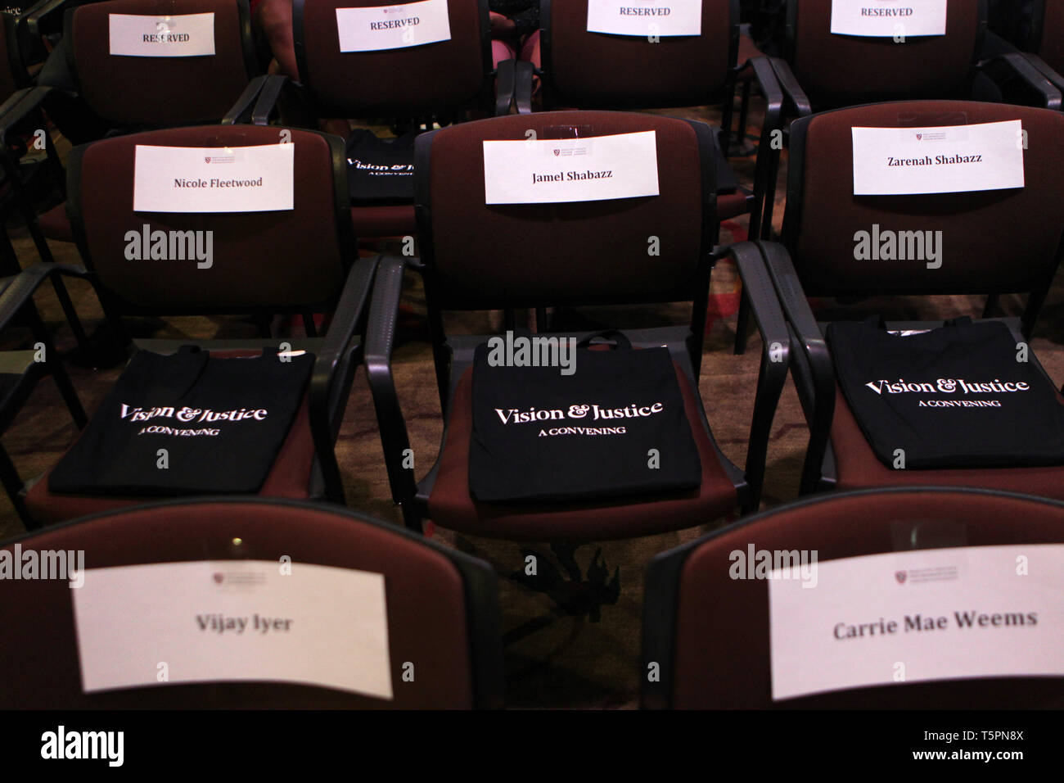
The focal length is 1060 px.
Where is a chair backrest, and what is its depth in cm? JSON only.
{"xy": [567, 229], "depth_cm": 166.5}
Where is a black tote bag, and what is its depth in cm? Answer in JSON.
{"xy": [187, 425], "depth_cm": 156.7}
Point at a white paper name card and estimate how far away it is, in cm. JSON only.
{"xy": [233, 624], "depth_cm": 104.4}
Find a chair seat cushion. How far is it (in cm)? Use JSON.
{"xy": [574, 514], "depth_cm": 144.1}
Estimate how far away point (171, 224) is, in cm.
168.5
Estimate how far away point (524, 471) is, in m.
1.469
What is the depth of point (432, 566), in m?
1.033
